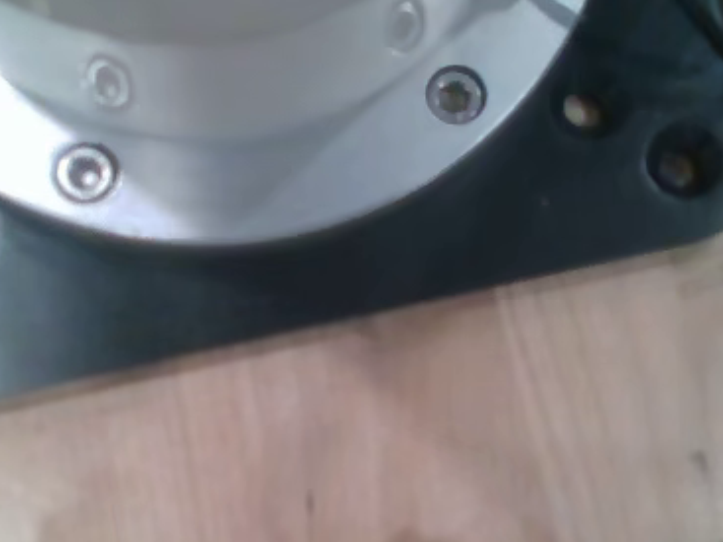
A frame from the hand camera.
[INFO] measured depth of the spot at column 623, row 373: 184 millimetres
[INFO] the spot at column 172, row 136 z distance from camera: 169 millimetres
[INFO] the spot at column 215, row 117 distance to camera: 164 millimetres
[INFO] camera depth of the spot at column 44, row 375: 176 millimetres
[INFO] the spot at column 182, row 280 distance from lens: 179 millimetres
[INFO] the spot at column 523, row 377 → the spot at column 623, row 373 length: 15 millimetres
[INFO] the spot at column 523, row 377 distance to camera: 184 millimetres
